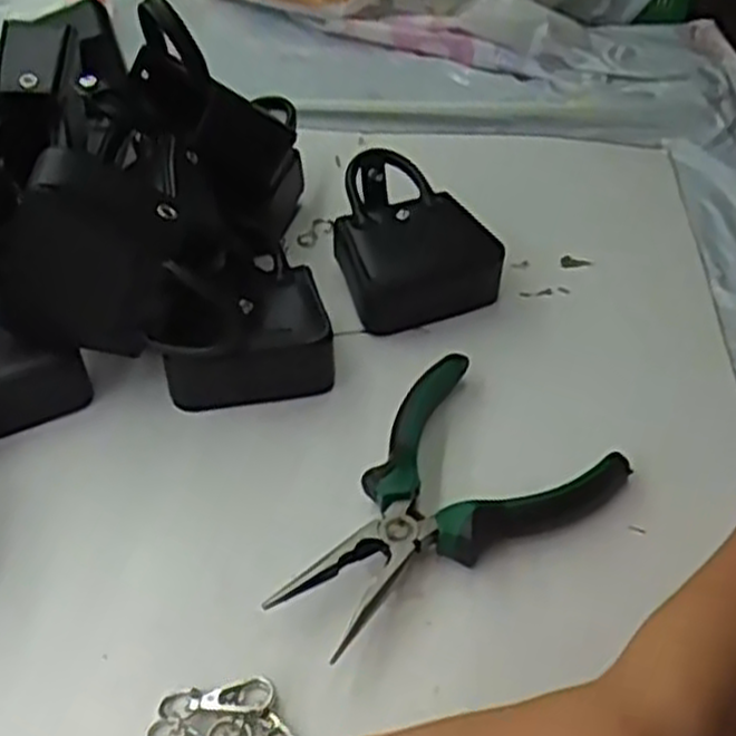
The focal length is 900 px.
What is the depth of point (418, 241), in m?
0.453
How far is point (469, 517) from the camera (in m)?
0.354
